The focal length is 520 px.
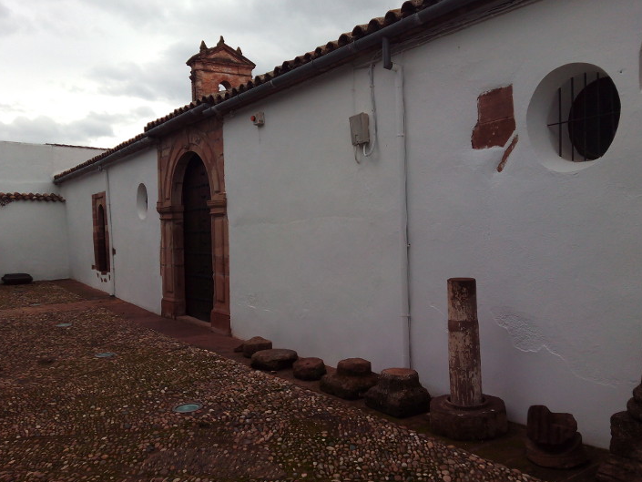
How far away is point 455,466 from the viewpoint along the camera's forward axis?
10.2ft

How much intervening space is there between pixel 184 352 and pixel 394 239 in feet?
10.8

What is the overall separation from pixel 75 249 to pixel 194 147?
1003cm

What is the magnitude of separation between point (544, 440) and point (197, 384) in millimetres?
3240

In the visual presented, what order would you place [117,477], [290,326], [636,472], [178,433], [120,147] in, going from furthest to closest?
1. [120,147]
2. [290,326]
3. [178,433]
4. [117,477]
5. [636,472]

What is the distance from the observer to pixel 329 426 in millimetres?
3850

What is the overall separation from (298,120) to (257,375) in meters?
2.84

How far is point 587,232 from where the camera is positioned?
3.28m

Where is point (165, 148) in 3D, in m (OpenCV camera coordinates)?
(-2.75, -1.62, 9.23)

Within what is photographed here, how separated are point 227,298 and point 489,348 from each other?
448cm

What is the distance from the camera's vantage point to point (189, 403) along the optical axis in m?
4.51

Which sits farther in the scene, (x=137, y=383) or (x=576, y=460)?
(x=137, y=383)

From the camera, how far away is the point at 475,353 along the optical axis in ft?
12.0

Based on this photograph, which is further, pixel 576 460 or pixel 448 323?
pixel 448 323

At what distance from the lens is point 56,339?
24.6ft

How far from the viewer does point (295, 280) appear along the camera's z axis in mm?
6088

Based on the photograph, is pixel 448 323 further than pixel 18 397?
No

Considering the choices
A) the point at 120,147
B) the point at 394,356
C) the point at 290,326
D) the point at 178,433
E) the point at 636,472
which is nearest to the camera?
the point at 636,472

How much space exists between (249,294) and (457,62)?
414cm

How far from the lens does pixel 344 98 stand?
5.24m

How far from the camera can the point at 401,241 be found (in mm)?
4567

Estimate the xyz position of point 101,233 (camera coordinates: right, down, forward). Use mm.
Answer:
(-5855, -191, 13917)

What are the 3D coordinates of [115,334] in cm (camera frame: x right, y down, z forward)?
(-307, 140, 775)
